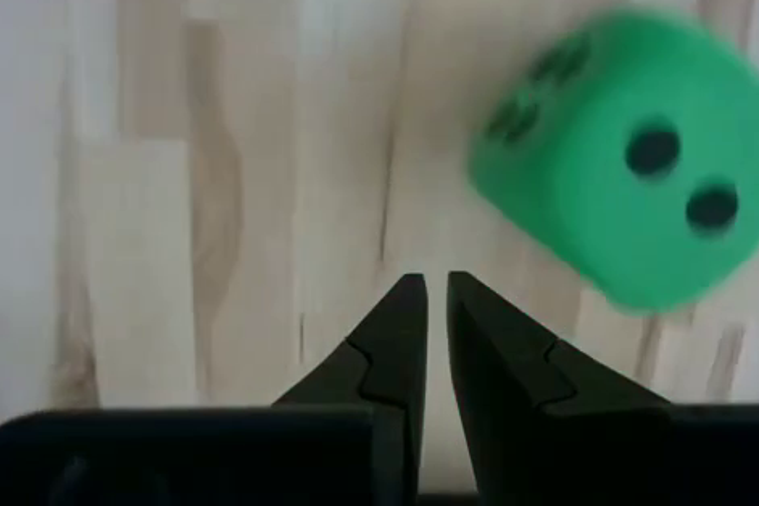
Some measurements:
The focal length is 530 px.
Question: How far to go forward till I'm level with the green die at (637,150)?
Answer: about 47 mm

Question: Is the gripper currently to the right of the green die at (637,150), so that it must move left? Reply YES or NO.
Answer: NO

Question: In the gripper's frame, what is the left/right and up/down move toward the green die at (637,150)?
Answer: 56 mm right / 21 mm up

